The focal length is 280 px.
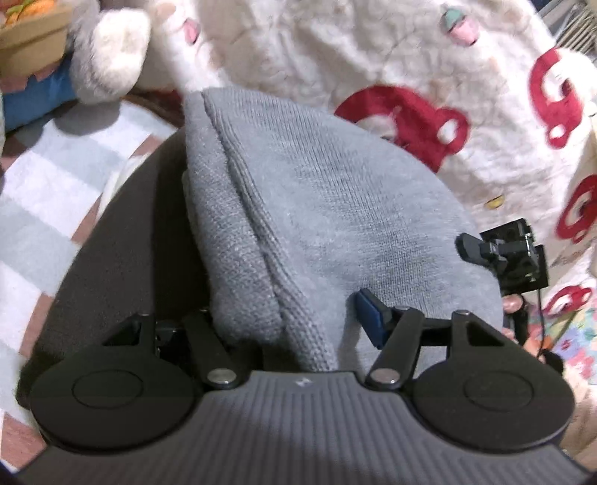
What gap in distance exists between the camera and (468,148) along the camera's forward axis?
38.8 cm

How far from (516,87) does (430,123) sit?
181 millimetres

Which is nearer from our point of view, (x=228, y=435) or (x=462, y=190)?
(x=228, y=435)

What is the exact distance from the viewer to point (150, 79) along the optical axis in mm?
315

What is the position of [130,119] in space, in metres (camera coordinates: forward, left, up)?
(0.328, 0.247, 0.160)

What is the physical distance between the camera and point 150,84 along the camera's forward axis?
32.7cm

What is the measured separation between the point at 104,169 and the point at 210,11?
25.1cm

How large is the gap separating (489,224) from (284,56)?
1.669 ft

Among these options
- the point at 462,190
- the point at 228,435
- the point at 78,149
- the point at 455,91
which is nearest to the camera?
the point at 228,435

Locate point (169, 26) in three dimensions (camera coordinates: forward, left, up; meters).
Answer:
(0.259, 0.171, 0.264)

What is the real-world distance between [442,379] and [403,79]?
387mm

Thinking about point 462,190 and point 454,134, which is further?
point 462,190

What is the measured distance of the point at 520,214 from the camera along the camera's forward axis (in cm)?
47.0

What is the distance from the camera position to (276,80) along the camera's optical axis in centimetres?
35.5

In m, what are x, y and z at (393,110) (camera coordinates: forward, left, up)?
(0.366, -0.134, 0.175)

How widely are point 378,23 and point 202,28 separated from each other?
238 millimetres

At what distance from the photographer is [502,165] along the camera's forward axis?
0.397m

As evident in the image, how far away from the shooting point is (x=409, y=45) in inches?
11.72

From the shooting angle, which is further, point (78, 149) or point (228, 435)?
point (78, 149)

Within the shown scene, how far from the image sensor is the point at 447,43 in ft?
0.934

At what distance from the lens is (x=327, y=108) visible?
38.1cm

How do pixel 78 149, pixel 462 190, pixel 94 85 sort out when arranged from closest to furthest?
1. pixel 94 85
2. pixel 78 149
3. pixel 462 190

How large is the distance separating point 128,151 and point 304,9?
0.969 feet
